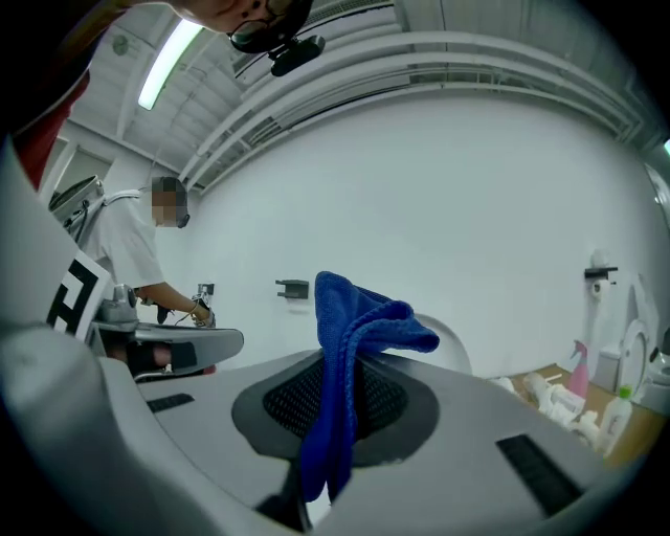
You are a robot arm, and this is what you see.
Q1. For this image, is point (405, 291) less than 40 inches away from the camera? True or false?
A1. true

Q2. What depth does the camera see point (463, 335) at? Tell me briefly.
A2. In this image, the depth of point (463, 335) is roughly 22.1 inches.

Q3. How far does point (432, 297) lie from the point of view of this shot? Tell me briefly.
A3. In camera coordinates, point (432, 297) has a depth of 25.5 inches.

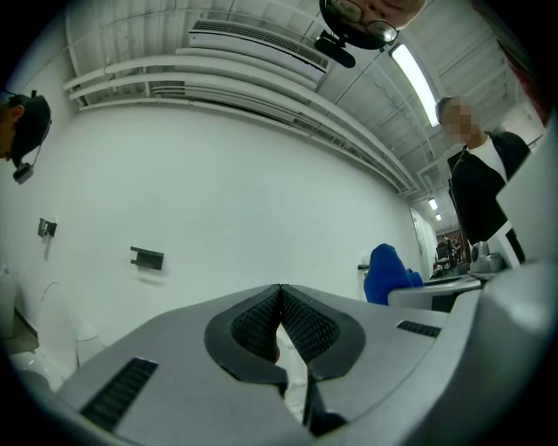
Q4. For this image, is point (400, 232) less than 33 inches away from the camera? True or false?
A4. false

Q5. What depth does the camera see point (261, 238) at? Tell me briefly.
A5. In this image, the depth of point (261, 238) is roughly 36.1 inches.

Q6. How far does point (347, 127) lie from the point of view of this shot? Tell me briefly.
A6. In camera coordinates, point (347, 127) has a depth of 55.9 inches.

